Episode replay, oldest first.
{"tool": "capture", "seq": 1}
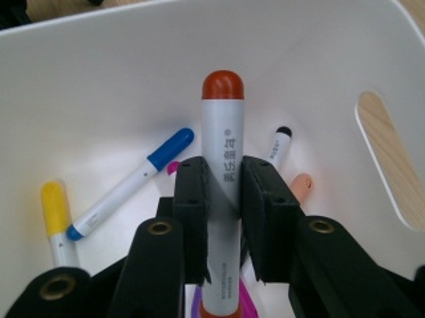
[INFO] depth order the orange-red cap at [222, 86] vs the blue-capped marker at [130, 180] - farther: the blue-capped marker
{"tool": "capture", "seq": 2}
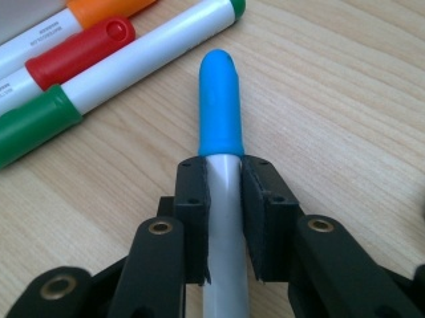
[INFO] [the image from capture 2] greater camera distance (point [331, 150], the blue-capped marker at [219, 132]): point [331, 150]
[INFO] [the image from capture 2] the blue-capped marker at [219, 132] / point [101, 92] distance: 5.4 centimeters
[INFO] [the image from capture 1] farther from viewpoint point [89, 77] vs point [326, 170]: point [326, 170]
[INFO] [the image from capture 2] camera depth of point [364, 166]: 11.8 centimeters
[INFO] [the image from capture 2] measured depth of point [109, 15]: 12.6 centimeters
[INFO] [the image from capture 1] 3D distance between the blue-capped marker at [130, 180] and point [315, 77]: 16.4 centimeters
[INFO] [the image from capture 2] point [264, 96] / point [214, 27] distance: 3.7 centimeters
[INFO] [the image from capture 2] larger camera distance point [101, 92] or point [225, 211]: point [101, 92]
